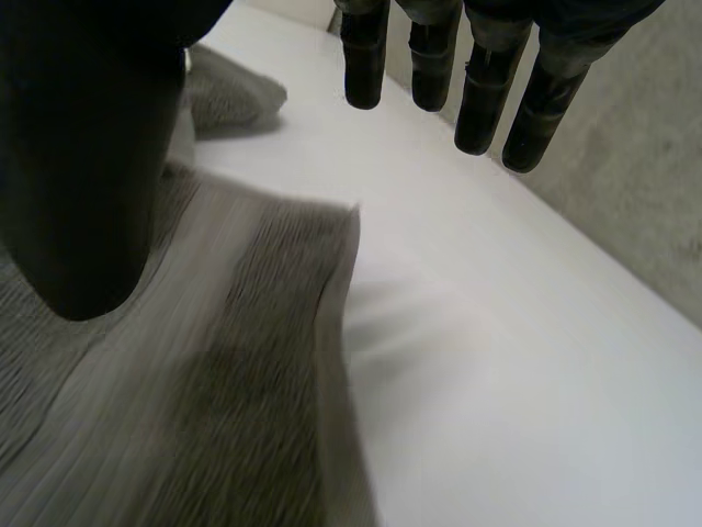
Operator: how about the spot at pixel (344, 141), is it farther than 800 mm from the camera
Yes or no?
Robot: no
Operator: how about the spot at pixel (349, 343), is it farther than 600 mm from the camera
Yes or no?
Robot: no
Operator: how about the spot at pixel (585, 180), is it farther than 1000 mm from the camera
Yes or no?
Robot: no
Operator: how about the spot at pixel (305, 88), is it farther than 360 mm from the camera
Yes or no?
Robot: yes
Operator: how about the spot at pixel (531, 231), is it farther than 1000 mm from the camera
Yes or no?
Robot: no
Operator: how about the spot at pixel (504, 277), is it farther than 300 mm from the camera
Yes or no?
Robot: yes
